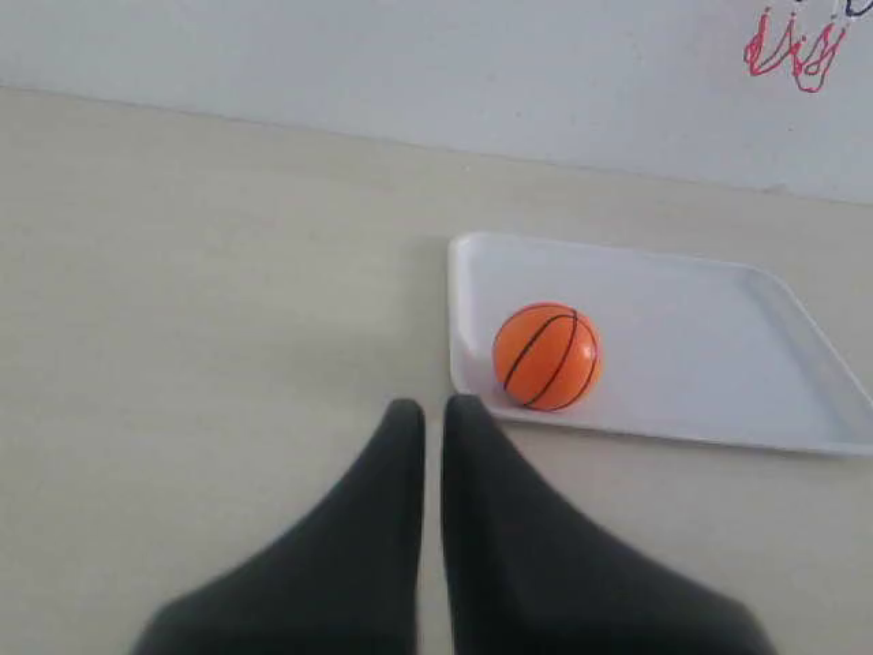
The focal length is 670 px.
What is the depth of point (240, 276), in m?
0.443
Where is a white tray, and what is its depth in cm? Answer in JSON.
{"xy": [682, 343], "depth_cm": 45.0}
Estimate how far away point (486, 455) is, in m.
0.094
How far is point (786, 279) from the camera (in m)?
0.540
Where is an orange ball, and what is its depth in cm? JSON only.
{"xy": [546, 355], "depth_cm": 34.3}
